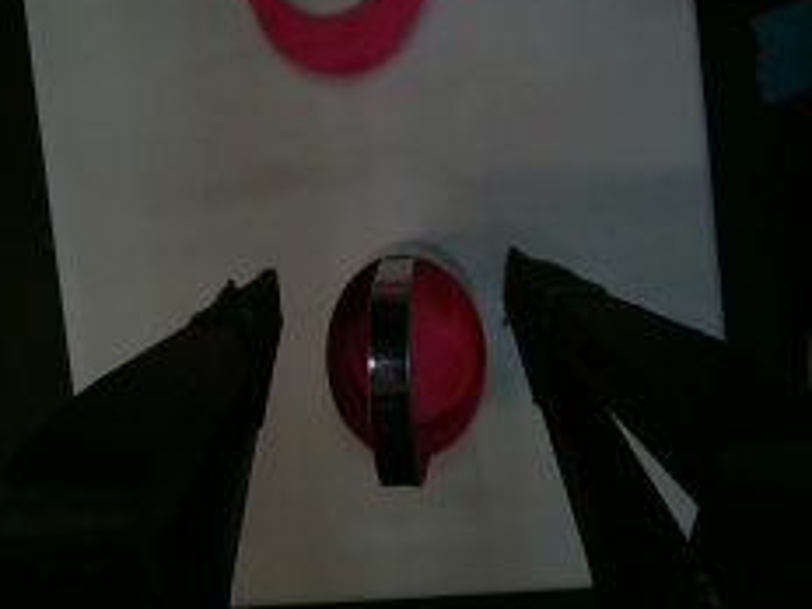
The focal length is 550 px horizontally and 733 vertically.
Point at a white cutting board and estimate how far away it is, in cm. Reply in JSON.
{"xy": [547, 99], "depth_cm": 20.1}
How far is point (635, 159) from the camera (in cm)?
19.6
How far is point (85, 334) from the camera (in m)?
0.238
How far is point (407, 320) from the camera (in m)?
0.155
